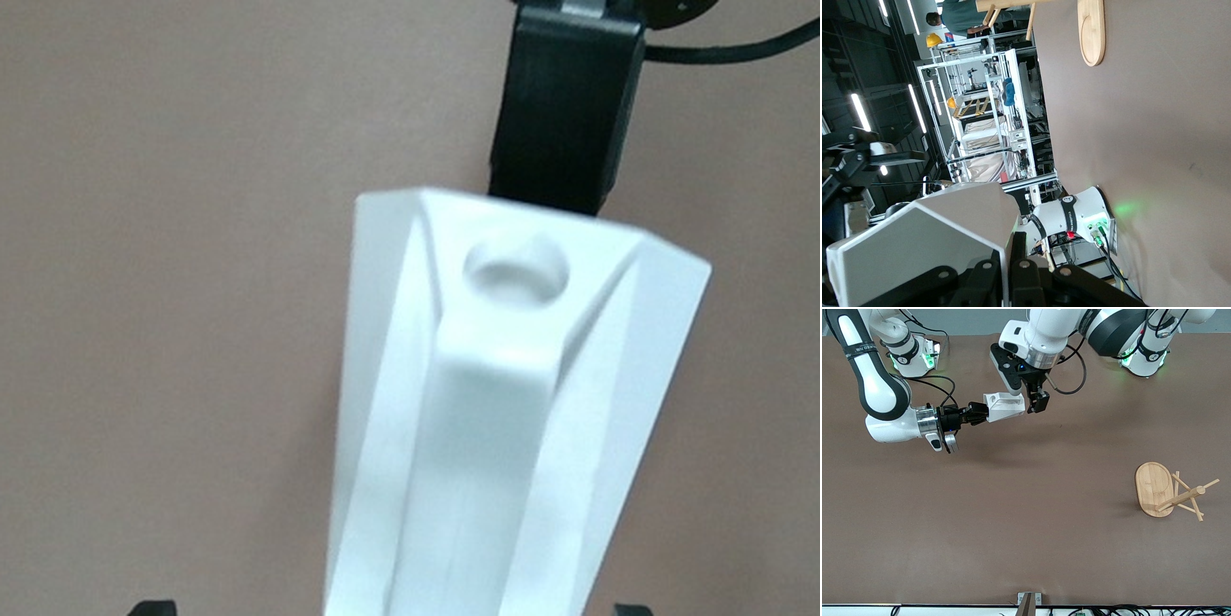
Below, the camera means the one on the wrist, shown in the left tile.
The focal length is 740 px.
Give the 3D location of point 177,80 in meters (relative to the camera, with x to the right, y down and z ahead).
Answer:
(-0.170, -0.166, 0.560)

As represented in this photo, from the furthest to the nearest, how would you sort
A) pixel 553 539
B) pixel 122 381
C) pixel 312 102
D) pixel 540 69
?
pixel 312 102
pixel 122 381
pixel 540 69
pixel 553 539

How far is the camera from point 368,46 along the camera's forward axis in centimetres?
57.2

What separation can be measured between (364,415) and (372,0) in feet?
1.481

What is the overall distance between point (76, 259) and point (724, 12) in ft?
1.740

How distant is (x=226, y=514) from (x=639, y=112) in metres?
0.433

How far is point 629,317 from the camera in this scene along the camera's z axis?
0.666ft

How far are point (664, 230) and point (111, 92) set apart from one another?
0.424 m

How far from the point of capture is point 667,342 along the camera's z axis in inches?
8.47

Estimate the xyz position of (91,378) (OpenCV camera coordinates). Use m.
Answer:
(-0.224, 0.050, 0.523)

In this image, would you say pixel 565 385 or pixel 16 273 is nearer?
pixel 565 385

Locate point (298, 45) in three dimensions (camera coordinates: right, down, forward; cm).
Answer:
(-8.3, -19.6, 56.9)

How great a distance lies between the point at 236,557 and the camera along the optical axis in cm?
50.8

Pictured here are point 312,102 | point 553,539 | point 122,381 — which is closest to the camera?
point 553,539

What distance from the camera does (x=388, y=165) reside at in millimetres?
559

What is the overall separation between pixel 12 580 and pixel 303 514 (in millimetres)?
203

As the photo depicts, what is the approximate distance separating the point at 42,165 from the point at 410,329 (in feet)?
1.457

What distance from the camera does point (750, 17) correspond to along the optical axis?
59.4cm

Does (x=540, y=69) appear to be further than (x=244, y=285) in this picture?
No

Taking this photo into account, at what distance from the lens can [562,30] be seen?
228mm

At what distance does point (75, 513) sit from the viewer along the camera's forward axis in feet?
1.665

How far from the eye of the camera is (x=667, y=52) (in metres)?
0.532

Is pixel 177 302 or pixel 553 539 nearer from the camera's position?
pixel 553 539
